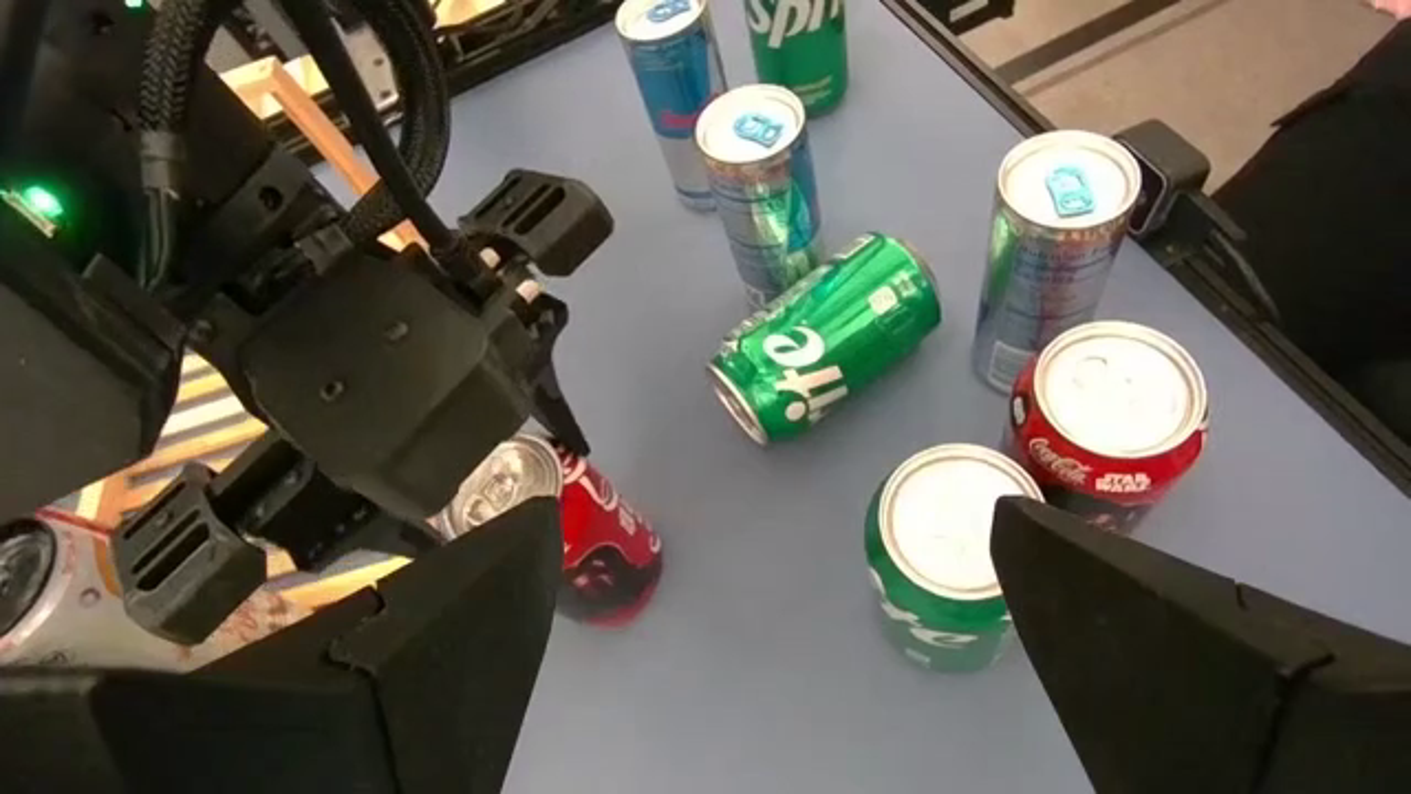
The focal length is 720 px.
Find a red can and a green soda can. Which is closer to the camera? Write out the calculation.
Red can: at (1110, 400), depth ~ 25.1 cm
Green soda can: at (845, 323), depth ~ 36.0 cm
Compare the depths: 25.1 < 36.0
Answer: red can
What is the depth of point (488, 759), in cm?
8.1
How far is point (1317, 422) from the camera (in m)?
0.342
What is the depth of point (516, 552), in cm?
8.6
